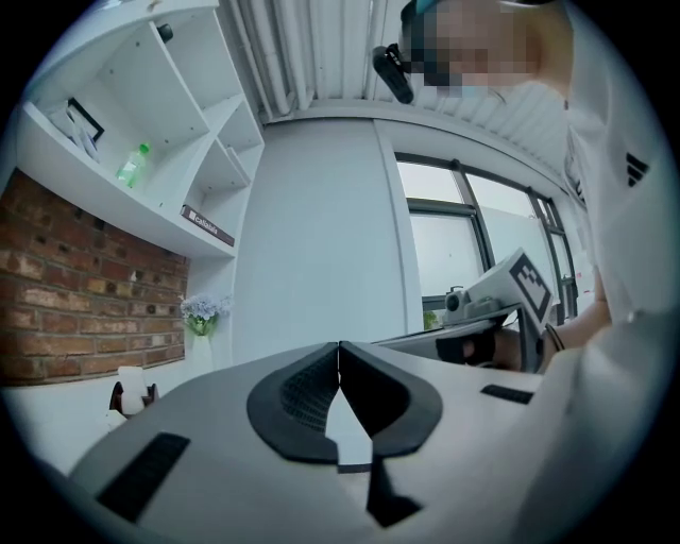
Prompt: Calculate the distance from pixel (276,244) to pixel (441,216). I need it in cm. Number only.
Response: 138.4

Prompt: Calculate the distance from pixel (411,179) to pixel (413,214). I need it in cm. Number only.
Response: 45.2

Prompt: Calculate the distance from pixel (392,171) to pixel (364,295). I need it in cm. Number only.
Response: 90.3

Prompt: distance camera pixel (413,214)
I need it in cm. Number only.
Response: 126.5

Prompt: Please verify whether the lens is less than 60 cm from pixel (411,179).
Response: No

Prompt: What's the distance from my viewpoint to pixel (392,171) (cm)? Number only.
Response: 102.7

